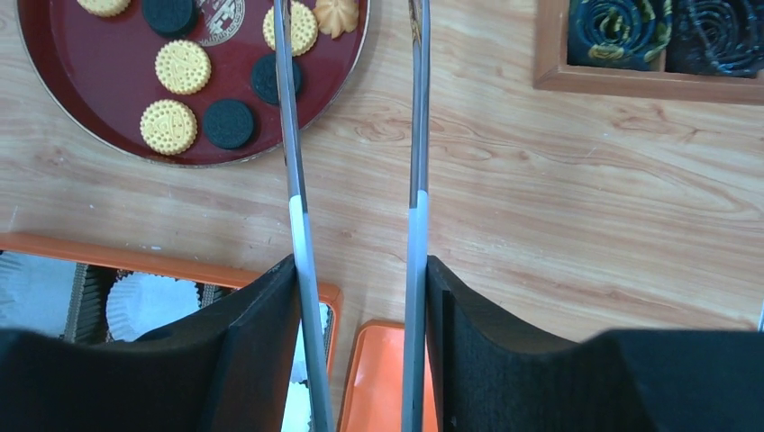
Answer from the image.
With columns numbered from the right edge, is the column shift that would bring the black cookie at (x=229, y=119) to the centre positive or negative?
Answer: Negative
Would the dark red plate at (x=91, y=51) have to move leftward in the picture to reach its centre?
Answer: No
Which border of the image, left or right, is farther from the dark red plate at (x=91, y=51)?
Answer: Right
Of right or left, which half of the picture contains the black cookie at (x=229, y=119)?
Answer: Left
